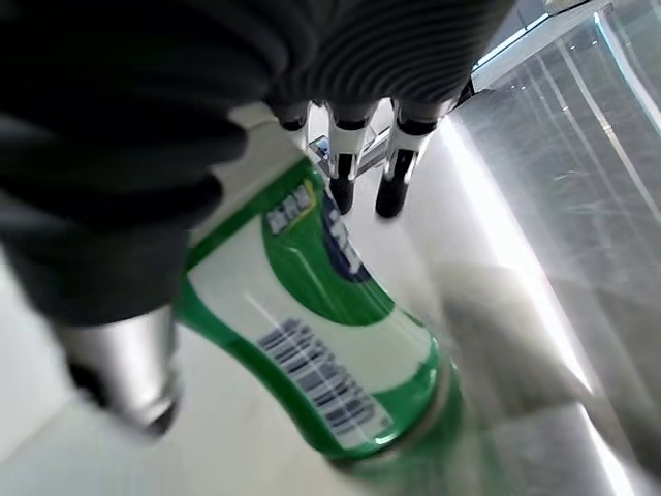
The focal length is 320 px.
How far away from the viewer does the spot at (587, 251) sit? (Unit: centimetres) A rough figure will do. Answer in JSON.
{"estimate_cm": 22}

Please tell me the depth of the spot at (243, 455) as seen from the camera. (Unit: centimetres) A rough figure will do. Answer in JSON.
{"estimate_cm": 15}

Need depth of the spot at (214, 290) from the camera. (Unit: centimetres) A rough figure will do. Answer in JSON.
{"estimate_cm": 6}

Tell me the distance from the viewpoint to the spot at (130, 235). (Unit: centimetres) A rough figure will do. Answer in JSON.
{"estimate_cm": 5}

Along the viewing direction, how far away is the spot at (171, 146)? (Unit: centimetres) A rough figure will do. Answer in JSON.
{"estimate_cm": 5}

